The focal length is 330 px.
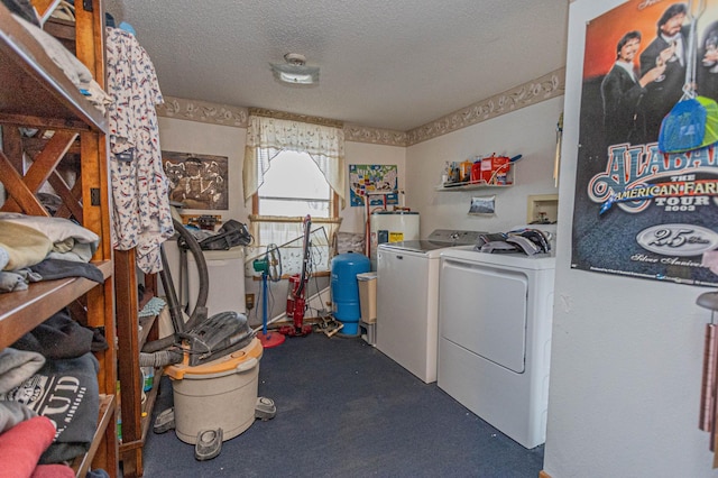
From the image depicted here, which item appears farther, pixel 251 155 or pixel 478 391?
pixel 251 155

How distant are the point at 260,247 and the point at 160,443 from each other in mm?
2003

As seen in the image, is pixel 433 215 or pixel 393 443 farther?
pixel 433 215

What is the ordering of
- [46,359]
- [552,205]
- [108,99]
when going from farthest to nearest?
[552,205], [108,99], [46,359]

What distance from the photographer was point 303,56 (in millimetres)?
2289

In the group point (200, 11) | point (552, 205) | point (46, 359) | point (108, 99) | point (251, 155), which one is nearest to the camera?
point (46, 359)

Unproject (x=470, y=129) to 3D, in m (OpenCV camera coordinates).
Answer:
(1.09, -1.07, 3.26)

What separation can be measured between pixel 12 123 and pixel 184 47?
172 cm

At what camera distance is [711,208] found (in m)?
0.98

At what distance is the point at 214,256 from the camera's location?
267cm

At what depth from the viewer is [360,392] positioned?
2326mm

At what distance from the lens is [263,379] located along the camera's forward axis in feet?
8.17

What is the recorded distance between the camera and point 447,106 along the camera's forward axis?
3.27 m

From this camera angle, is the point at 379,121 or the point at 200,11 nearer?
the point at 200,11

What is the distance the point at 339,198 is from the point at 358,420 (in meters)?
2.43

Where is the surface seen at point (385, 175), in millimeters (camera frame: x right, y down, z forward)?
(328, -788, 4148)

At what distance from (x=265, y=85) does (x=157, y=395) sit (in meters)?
2.49

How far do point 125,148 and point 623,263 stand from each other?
1.92 m

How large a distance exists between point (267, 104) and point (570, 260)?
295 cm

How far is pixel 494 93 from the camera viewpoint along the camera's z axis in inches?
116

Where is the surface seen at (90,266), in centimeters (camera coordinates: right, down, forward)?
(-59, 6, 73)

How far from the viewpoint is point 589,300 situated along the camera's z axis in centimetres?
133

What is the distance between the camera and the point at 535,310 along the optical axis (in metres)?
1.74
